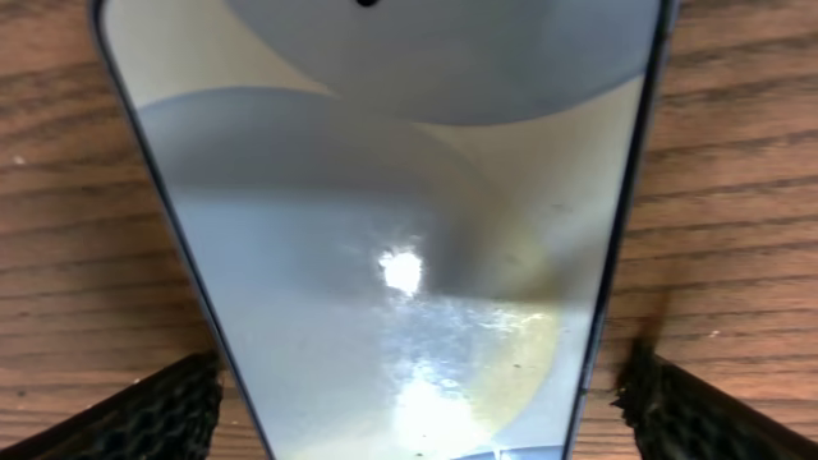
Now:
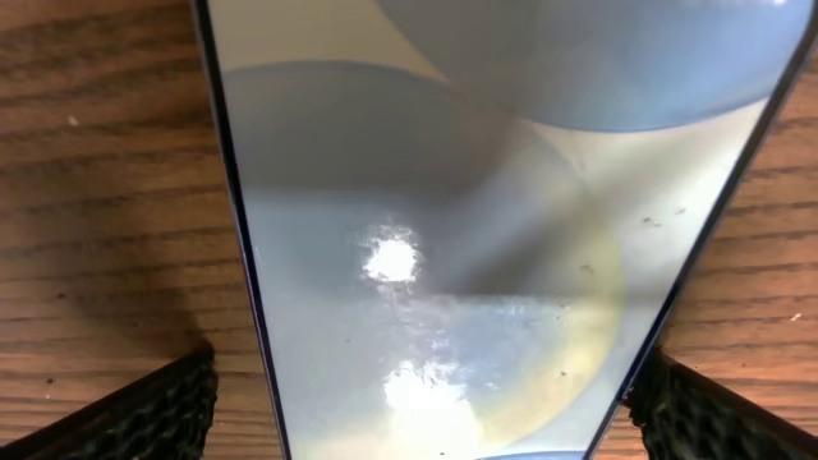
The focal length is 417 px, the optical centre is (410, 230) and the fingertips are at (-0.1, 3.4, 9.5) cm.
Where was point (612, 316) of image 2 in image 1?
[550, 305]
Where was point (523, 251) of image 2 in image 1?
[447, 245]
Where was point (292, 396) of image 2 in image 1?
[263, 403]
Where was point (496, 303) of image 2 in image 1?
[432, 299]
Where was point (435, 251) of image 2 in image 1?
[369, 250]
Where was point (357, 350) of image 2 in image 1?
[314, 353]
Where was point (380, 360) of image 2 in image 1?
[340, 362]
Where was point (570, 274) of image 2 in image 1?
[497, 265]
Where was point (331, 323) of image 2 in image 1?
[284, 326]
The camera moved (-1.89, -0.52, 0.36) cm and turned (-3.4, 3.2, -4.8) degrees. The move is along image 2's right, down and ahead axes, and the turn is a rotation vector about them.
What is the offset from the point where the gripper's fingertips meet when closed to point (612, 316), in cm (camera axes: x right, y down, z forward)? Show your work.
Same point in image 1: (550, 305)
Lens distortion: small
With the camera's turn undone = (550, 305) rotated by (3.4, -3.2, 4.8) degrees = (518, 289)
Disparity in x = 518 - 612 = -94 px
Pixels from centre = 518 - 410 = 108 px
Depth = (focal length * move right - pixels from centre * move ahead) / disparity = (417 * (-1.89) - 108 * 0.36) / (-94) = (-788.13 - 38.88) / (-94) = -827.01 / (-94) = 8.8 cm
Right of the camera = (x - centre x) * depth / focal length = (612 - 410) * 8.8 / 417 = 4.3 cm
Down from the camera = (y - centre y) * depth / focal length = (316 - 230) * 8.8 / 417 = 1.8 cm
From the fingertips = (right, down, depth) - fingertips = (4.3, 1.8, 8.8) - (-0.1, 3.4, 9.5) = (4.4, -1.6, -0.7) cm
Between the fingers? maybe
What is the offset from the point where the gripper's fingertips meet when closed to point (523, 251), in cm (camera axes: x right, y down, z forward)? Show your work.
Same point in image 1: (447, 245)
Lens distortion: small
With the camera's turn undone = (447, 245) rotated by (3.4, -3.2, 4.8) degrees = (423, 222)
Disparity in x = 423 - 523 = -100 px
Pixels from centre = 423 - 410 = 13 px
Depth = (focal length * move right - pixels from centre * move ahead) / disparity = (417 * (-1.89) - 13 * 0.36) / (-100) = (-788.13 - 4.68) / (-100) = -792.81 / (-100) = 7.9 cm
Right of the camera = (x - centre x) * depth / focal length = (523 - 410) * 7.9 / 417 = 2.1 cm
Down from the camera = (y - centre y) * depth / focal length = (251 - 230) * 7.9 / 417 = 0.4 cm
From the fingertips = (right, down, depth) - fingertips = (2.1, 0.4, 7.9) - (-0.1, 3.4, 9.5) = (2.2, -3.0, -1.6) cm
Between the fingers? no
